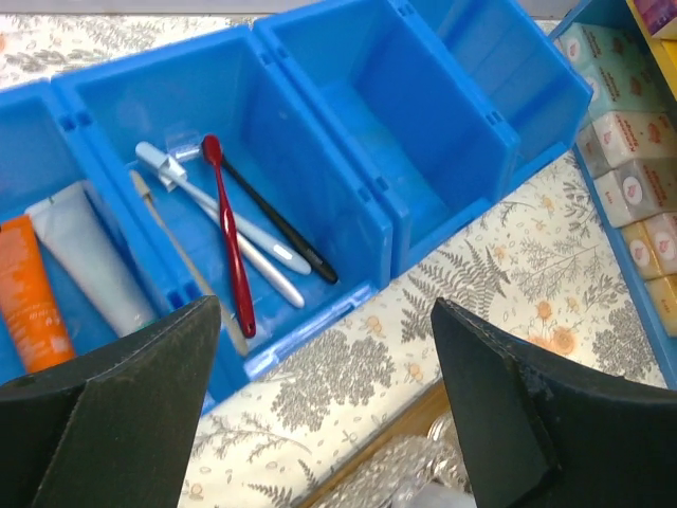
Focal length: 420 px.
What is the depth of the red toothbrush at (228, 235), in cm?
37.1
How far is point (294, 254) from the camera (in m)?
0.385
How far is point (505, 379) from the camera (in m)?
0.087
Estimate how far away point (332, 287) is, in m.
0.394
